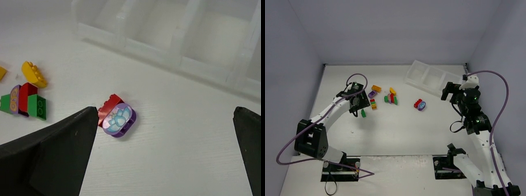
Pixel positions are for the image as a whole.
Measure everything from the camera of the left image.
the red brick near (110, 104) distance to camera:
41.8 cm
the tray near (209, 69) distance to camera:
40.9 cm
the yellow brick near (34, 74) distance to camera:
46.4 cm
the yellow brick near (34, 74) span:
6.6 cm
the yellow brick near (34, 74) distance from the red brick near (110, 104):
18.3 cm
